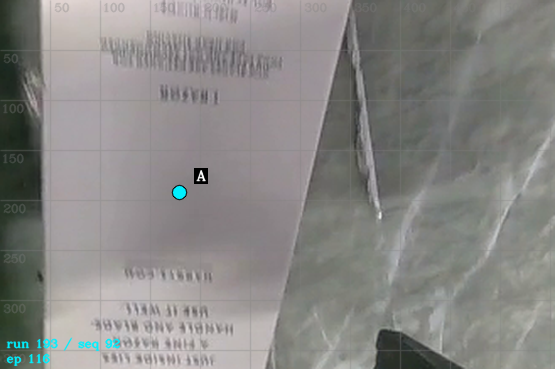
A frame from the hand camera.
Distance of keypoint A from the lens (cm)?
13.9 centimetres.
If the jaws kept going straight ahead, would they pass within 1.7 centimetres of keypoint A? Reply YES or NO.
NO.
